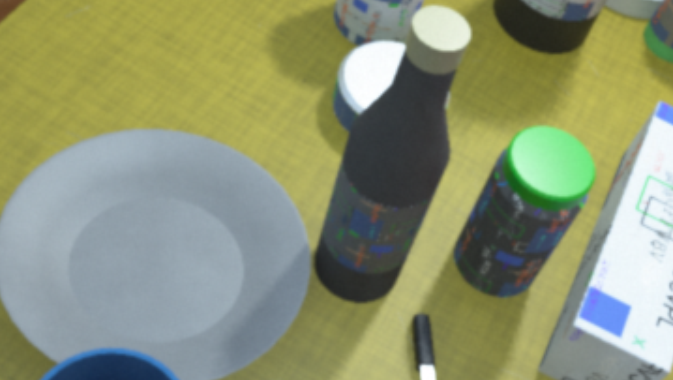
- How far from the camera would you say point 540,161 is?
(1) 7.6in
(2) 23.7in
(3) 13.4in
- (2) 23.7in
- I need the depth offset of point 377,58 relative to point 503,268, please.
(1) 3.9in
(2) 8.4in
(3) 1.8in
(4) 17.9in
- (1) 3.9in
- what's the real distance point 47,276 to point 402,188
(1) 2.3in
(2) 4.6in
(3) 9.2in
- (3) 9.2in
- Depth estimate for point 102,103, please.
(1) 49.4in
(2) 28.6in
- (2) 28.6in
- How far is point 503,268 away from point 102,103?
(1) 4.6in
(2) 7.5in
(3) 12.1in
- (3) 12.1in
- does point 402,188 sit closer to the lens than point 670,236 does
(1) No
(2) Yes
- (2) Yes
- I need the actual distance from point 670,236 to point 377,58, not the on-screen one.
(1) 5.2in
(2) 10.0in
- (2) 10.0in
